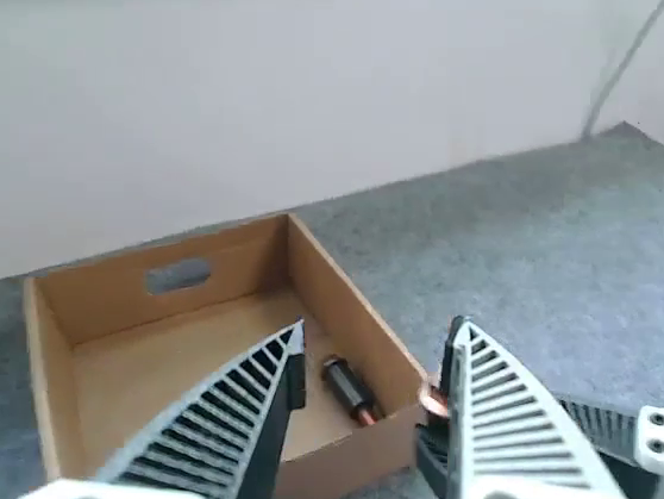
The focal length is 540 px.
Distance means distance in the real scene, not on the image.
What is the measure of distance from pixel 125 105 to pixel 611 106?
22.91 inches

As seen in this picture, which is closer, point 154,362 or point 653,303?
point 154,362

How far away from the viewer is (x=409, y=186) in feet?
1.875

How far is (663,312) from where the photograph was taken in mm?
417

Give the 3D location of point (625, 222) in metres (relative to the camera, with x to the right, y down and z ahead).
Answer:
(0.284, -0.026, 0.522)

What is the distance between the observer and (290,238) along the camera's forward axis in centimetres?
41.1

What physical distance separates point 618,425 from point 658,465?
0.068 ft

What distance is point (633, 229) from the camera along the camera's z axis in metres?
0.512

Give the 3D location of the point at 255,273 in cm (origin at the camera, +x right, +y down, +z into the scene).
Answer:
(-6.0, 1.9, 42.1)

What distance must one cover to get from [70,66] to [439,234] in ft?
1.070

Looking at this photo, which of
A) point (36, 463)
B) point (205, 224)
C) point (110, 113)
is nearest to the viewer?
point (36, 463)

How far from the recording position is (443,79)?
0.538m

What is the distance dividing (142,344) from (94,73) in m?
0.196

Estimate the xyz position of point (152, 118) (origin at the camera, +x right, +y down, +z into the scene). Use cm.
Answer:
(-14.1, -10.3, 42.6)

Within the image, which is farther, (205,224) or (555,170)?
(555,170)

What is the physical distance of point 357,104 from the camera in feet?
1.663

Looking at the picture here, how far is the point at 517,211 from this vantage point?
533 mm

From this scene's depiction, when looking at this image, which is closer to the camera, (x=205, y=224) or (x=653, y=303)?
(x=653, y=303)

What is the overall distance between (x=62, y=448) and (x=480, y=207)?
41.8 centimetres

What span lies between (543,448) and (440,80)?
1.653ft

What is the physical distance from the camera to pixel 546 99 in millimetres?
623

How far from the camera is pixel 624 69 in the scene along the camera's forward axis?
65.7 cm

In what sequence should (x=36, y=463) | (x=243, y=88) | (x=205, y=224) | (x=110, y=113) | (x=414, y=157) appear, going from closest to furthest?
(x=36, y=463) → (x=110, y=113) → (x=243, y=88) → (x=205, y=224) → (x=414, y=157)
